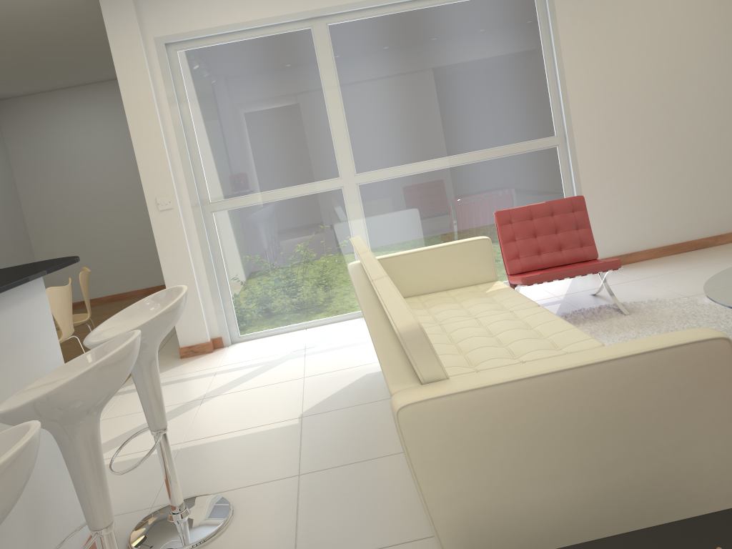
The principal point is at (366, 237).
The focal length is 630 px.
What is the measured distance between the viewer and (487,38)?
5566 millimetres

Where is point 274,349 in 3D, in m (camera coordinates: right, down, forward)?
(-0.76, 0.93, 5.24)

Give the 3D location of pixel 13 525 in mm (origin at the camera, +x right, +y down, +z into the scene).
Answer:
(-1161, 950, 2082)

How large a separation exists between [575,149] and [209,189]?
3264mm

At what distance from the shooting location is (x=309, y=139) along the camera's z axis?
18.2 feet

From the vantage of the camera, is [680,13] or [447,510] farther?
[680,13]

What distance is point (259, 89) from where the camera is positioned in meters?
5.45

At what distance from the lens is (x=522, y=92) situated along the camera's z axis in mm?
5641

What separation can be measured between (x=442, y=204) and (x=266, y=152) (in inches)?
64.0

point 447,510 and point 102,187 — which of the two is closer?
point 447,510

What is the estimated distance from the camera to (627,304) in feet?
15.1

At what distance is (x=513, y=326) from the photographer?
3.18 m

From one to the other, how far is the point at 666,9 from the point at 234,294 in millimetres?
4587

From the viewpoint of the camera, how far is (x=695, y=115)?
5.73 metres

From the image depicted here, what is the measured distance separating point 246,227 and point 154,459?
246 cm

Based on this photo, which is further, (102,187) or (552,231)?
(102,187)

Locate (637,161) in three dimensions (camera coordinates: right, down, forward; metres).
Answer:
(2.46, -0.68, 5.73)

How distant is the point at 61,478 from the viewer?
97.1 inches

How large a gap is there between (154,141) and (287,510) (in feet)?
11.6

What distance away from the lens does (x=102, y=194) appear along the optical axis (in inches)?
368

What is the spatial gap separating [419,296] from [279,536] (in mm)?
1971

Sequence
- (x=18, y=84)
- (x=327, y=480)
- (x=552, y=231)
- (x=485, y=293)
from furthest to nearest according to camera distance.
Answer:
1. (x=18, y=84)
2. (x=552, y=231)
3. (x=485, y=293)
4. (x=327, y=480)

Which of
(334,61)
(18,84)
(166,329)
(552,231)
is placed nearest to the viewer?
(166,329)
